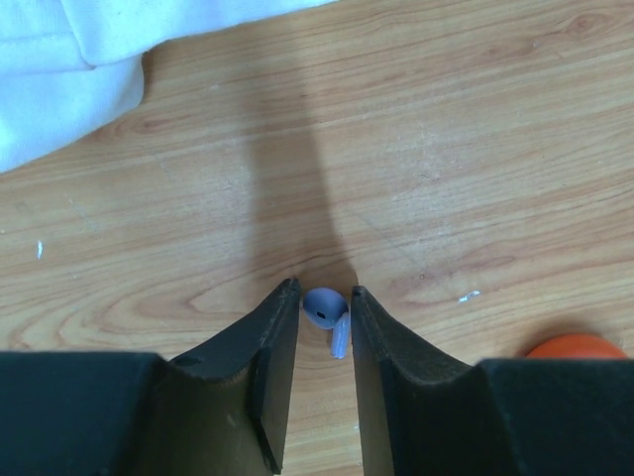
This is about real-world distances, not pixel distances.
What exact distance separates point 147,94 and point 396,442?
0.123 meters

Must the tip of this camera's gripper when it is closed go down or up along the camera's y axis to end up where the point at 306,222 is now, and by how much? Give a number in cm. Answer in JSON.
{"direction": "up", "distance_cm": 2.5}

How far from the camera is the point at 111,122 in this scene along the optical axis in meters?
0.127

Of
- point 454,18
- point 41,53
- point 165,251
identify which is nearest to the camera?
point 41,53

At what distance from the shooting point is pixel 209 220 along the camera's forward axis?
14.1cm

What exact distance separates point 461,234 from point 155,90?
118mm

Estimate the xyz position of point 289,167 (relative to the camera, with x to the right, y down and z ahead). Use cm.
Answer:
(-1.2, -2.6, 13.5)

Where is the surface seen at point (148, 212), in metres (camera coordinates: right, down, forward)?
(-0.063, -0.010, 0.139)

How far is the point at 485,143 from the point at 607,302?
0.295 feet

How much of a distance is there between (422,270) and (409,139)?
5.0 centimetres

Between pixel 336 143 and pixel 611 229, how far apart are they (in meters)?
0.112

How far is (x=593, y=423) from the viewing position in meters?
0.031

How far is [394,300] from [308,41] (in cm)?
9.9

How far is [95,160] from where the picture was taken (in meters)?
0.131

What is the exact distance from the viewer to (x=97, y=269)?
5.73 inches

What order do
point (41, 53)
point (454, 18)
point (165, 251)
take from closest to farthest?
point (41, 53), point (454, 18), point (165, 251)

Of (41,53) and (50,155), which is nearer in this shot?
(41,53)

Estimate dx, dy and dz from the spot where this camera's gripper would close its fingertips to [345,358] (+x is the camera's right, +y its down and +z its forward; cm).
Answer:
(1.0, 3.1, 1.5)

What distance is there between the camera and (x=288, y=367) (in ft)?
0.397

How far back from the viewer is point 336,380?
168mm

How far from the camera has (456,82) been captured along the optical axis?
12.7 centimetres

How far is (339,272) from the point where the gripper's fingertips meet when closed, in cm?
1.0

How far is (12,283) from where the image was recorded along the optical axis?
0.146 meters

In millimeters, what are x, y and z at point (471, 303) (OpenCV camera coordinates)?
(60, 25, 157)

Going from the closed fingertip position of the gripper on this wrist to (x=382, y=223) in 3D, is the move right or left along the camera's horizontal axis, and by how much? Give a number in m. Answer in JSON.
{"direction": "right", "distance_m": 0.023}

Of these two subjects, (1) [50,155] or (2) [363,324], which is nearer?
(2) [363,324]
